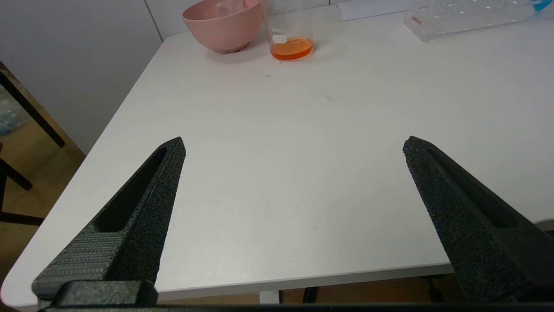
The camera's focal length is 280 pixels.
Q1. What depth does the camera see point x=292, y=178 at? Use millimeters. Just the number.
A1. 278

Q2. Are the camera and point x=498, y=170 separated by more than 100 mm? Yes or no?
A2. yes

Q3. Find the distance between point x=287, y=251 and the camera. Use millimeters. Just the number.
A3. 226

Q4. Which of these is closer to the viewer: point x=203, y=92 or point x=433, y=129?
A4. point x=433, y=129

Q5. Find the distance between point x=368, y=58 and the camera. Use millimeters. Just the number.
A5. 410

